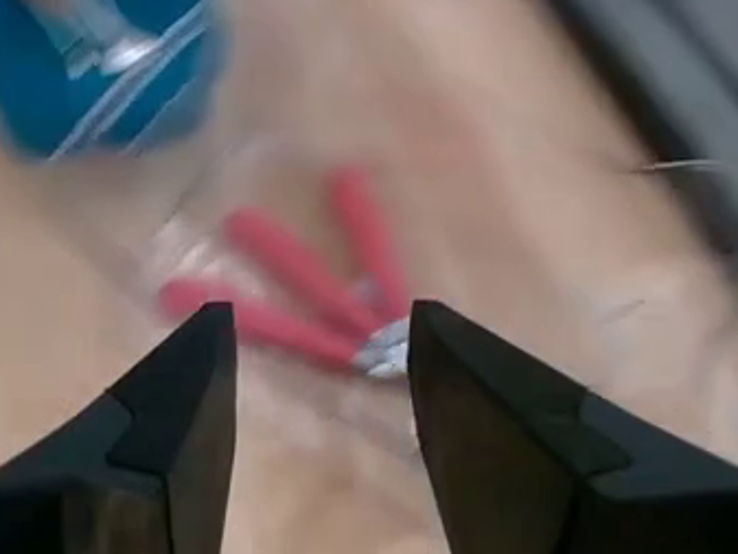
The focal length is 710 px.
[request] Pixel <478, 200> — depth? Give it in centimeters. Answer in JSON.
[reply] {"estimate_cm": 41.1}
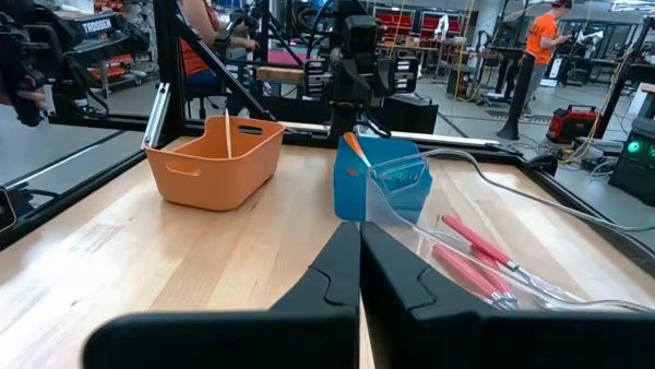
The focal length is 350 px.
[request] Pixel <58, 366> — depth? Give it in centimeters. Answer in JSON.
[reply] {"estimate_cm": 24.3}
